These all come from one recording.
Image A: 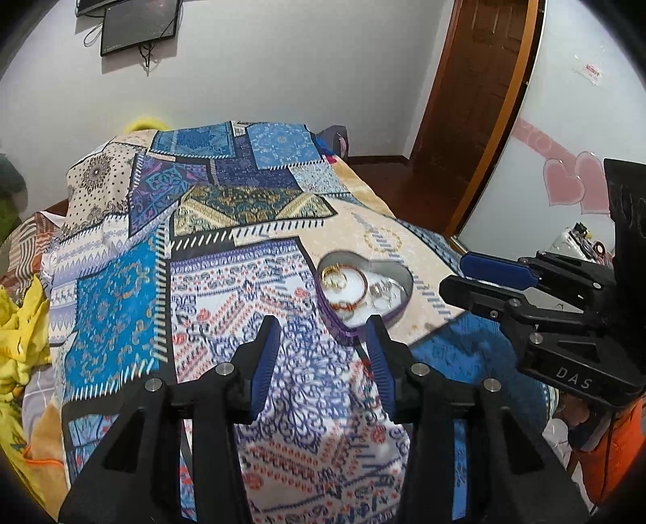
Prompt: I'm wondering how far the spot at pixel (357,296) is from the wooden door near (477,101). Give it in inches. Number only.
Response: 74.0

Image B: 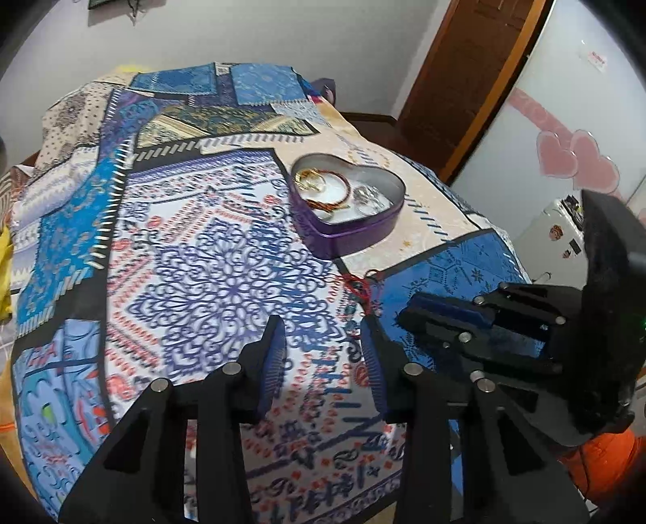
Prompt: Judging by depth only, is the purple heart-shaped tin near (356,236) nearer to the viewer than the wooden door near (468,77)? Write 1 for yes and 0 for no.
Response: 1

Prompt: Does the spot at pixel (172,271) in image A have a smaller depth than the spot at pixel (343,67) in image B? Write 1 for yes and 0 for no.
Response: 1

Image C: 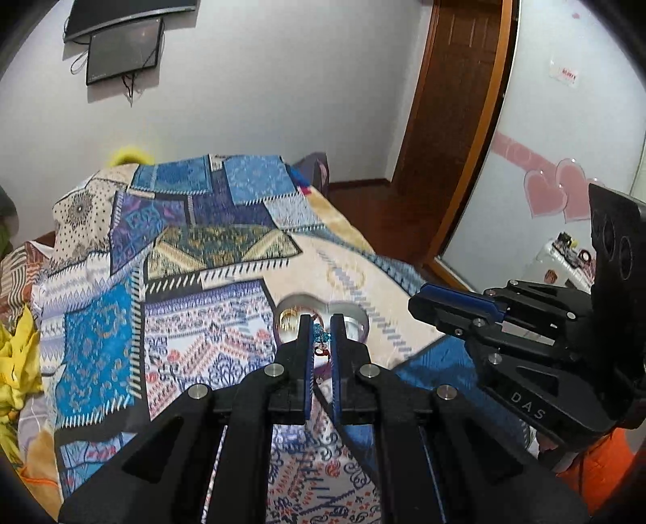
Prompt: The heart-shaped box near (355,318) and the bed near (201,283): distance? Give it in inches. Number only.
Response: 7.9

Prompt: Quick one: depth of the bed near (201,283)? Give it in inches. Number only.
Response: 11.7

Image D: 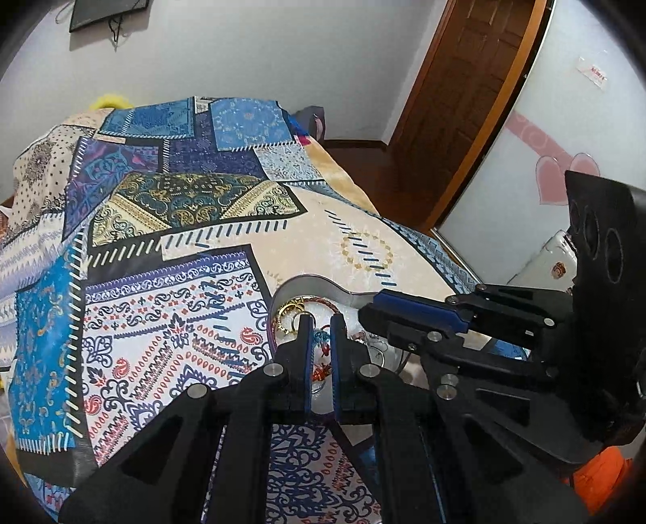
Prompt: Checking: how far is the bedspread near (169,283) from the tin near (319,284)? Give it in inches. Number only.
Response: 4.9

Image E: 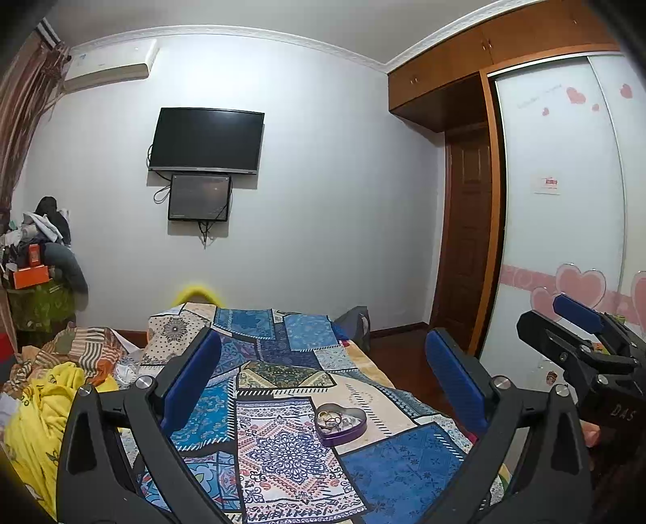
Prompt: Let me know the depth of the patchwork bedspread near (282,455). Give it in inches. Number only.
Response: 12.5

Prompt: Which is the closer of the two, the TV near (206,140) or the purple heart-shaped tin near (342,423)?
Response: purple heart-shaped tin

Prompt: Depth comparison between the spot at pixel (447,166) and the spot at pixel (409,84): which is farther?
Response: spot at pixel (447,166)

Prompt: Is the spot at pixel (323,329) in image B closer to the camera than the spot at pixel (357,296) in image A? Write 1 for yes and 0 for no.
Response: 1

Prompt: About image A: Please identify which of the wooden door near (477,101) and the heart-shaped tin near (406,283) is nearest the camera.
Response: heart-shaped tin

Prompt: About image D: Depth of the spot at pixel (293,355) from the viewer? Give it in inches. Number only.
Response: 3.5

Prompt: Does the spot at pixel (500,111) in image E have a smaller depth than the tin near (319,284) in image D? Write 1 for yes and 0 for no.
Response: 0

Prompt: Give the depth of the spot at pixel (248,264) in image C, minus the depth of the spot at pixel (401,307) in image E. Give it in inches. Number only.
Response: -73.5

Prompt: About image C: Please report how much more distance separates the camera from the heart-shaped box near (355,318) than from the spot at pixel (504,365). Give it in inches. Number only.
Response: 7.1

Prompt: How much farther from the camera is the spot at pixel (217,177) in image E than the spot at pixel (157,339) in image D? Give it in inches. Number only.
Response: 47.7

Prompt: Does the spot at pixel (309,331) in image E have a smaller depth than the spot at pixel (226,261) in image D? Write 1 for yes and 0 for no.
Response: 0

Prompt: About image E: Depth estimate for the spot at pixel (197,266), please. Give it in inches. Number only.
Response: 57.5

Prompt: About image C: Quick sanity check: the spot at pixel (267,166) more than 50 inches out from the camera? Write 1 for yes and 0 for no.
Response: 0

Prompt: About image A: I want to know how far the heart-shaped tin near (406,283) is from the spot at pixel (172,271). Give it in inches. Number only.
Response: 10.2

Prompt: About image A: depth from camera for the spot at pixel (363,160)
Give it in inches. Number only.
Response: 75.8

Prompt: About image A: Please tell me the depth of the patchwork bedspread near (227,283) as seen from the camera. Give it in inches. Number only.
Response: 10.2

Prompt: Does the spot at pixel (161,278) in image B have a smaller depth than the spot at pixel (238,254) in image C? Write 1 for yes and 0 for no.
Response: 1

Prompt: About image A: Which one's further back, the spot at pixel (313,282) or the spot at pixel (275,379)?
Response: spot at pixel (313,282)

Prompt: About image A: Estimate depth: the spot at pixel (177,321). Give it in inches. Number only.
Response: 7.9

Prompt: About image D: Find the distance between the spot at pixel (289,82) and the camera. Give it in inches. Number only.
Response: 46.0

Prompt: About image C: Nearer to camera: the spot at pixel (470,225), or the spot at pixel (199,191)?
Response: spot at pixel (199,191)

